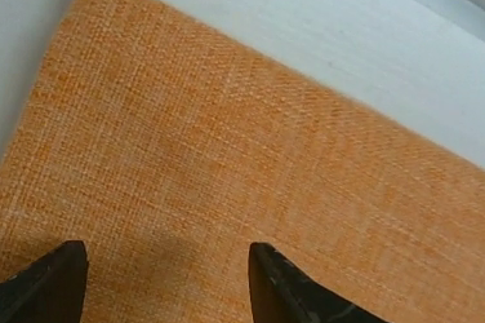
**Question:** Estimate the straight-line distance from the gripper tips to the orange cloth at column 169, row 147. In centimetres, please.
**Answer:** 3.9cm

